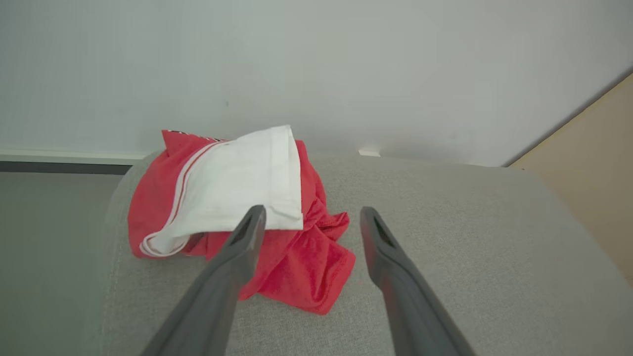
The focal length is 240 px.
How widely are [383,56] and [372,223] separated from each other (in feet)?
1.581

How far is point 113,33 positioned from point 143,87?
0.094 meters

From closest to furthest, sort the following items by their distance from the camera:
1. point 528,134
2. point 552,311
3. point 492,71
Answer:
1. point 552,311
2. point 492,71
3. point 528,134

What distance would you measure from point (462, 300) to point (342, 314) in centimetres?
14.8

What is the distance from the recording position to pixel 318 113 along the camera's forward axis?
548mm

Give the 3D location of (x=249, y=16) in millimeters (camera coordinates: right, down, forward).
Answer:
(-103, -290, 374)

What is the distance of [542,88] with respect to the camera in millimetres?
574

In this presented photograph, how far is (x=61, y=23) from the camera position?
0.330 metres

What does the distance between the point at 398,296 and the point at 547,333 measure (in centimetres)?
35.6

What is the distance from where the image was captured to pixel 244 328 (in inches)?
8.16

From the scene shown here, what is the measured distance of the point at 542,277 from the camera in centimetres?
31.9

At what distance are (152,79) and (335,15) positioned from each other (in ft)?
1.127

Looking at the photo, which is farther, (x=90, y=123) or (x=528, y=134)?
(x=528, y=134)

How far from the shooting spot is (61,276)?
1.429ft

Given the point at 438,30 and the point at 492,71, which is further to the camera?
the point at 492,71

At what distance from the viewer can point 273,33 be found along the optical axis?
401 millimetres

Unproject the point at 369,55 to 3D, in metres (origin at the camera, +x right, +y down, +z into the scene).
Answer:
(0.105, -0.275, 0.457)

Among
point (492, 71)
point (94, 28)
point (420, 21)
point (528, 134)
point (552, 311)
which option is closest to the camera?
point (552, 311)

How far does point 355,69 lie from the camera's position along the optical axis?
0.476m

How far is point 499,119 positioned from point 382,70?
0.409 m

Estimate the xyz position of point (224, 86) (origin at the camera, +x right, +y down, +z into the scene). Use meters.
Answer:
(-0.175, -0.216, 0.462)

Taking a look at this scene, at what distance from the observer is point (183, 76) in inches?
16.98

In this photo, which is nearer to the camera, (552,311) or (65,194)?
(552,311)
